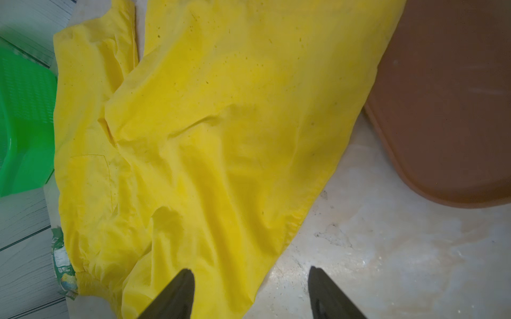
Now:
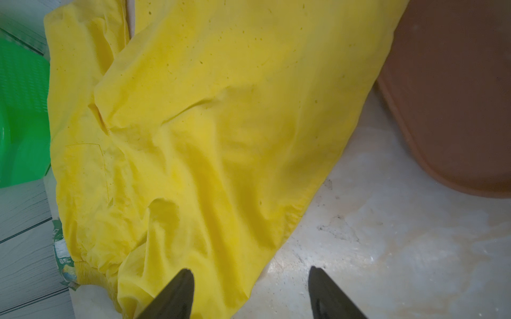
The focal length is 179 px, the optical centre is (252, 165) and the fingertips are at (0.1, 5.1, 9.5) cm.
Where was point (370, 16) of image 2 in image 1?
[357, 53]
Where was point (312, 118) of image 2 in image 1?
[309, 136]
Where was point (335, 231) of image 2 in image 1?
[330, 238]
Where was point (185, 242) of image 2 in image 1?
[191, 250]
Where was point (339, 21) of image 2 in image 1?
[331, 55]
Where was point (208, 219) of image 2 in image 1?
[212, 227]
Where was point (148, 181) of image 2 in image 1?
[153, 191]
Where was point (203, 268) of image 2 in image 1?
[209, 275]
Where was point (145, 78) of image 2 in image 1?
[153, 96]
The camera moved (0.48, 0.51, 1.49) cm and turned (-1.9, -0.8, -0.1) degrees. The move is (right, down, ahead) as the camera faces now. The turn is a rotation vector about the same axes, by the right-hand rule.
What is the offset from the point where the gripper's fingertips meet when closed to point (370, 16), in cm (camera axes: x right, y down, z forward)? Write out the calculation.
In image 1: (357, 53)
Lens distortion: small
Without the rotation = (357, 53) rotated by (1.9, 0.8, 0.1) degrees = (363, 44)
Parallax in y = 44 − 16 = 28 px
Pixels from centre = 44 − 165 = -121 px
Depth = (focal length × move down − pixels from centre × move ahead) / parallax = (179 × 0.51 − (-121) × 1.49) / 28 = (91.29 − (-180.29)) / 28 = 271.58 / 28 = 9.7 cm
Right of the camera ≈ 6.4 cm
Down from the camera ≈ -7.6 cm
Offset = (right, down, depth) − fingertips = (6.4, -7.6, 9.7) − (0.1, 5.1, 9.5) = (6.3, -12.7, 0.2) cm
Between the fingers? no
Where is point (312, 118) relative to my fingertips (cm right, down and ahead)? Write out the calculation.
In image 1: (309, 136)
Lens distortion: small, but non-square pixels can throw off triangulation
Estimated depth ≈ 13.1 cm
Right of the camera ≈ 4.4 cm
Down from the camera ≈ -3.2 cm
Offset = (right, down, depth) − fingertips = (4.4, -3.2, 13.1) − (0.1, 5.1, 9.5) = (4.3, -8.3, 3.6) cm
Between the fingers? no
